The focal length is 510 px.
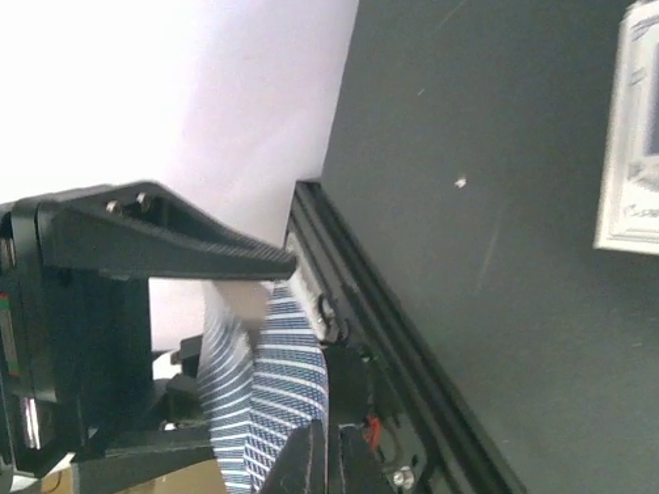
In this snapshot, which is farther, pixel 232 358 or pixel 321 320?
pixel 321 320

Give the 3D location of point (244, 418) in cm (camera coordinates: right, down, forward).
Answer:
(-2.4, 4.9, 14.3)

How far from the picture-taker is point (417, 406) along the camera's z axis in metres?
0.358

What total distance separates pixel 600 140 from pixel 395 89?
0.215 metres

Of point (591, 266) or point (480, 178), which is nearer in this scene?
point (591, 266)

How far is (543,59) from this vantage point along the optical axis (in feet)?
0.875

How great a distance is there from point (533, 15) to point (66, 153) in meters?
0.490

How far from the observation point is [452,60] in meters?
0.344

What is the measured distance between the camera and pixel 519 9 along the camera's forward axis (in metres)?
0.286

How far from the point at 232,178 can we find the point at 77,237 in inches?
19.08

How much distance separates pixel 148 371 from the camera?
0.209 metres

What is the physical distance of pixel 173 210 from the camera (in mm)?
198

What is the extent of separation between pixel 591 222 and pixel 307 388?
18.1cm

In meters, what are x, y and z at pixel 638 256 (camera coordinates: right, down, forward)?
(0.125, 0.004, 0.211)

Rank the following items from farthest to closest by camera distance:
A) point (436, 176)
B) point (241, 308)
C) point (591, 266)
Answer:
1. point (436, 176)
2. point (591, 266)
3. point (241, 308)

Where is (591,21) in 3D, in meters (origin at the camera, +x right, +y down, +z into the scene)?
(0.119, -0.102, 0.240)

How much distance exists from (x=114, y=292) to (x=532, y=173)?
0.690ft

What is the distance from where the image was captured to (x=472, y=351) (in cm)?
31.2

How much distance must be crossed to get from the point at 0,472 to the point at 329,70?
538 mm

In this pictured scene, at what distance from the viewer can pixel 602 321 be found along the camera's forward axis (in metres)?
0.226

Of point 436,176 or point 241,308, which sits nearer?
point 241,308

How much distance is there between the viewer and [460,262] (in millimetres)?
326

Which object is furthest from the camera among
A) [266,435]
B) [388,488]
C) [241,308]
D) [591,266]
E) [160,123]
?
[160,123]
